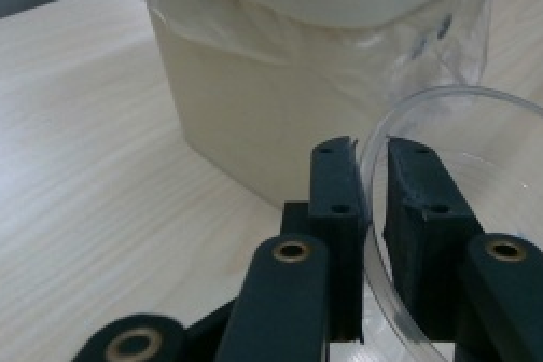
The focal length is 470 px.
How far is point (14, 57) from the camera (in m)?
0.381
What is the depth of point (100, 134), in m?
0.318
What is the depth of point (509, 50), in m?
0.432
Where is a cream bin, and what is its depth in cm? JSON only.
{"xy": [309, 18], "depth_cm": 17.3}
